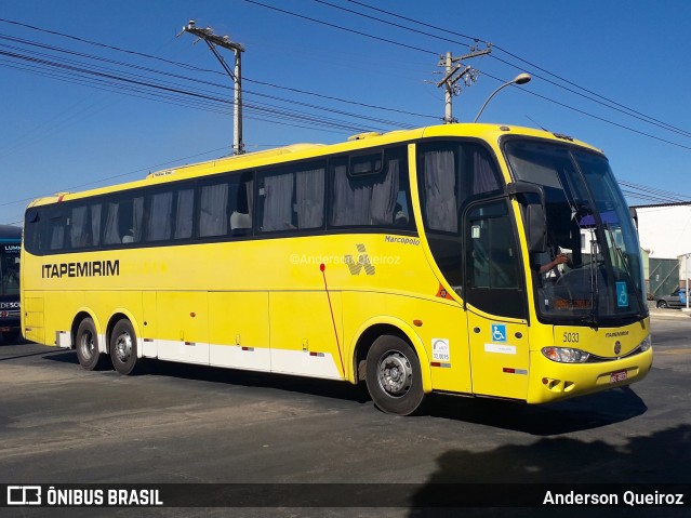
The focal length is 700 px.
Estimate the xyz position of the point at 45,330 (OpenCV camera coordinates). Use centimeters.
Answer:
(-715, 170, 1670)

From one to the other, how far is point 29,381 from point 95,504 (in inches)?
349

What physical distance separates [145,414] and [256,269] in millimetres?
2873

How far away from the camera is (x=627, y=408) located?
9878mm

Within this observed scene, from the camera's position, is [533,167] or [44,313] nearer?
[533,167]

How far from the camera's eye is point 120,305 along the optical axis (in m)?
14.5

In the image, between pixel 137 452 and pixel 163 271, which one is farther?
pixel 163 271

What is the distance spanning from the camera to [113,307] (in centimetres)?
1473

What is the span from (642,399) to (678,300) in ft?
112

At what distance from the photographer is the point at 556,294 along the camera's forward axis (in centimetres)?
774

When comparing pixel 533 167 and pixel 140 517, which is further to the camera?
pixel 533 167

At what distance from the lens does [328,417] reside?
9359 millimetres

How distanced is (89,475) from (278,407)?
12.7ft

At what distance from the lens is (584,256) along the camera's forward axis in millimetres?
8057

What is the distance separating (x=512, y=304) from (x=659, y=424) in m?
2.65

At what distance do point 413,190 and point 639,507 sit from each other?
483 centimetres

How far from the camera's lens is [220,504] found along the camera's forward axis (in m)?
5.78

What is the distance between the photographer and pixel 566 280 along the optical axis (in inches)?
309

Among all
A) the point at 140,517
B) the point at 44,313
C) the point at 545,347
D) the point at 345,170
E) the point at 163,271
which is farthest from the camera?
the point at 44,313

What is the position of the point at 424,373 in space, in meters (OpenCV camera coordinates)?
(0.99, 1.44, 8.81)

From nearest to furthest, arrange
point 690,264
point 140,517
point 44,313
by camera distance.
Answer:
1. point 140,517
2. point 44,313
3. point 690,264

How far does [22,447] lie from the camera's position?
800 cm

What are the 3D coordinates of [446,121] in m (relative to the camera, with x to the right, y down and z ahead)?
(4.25, -5.80, 29.57)
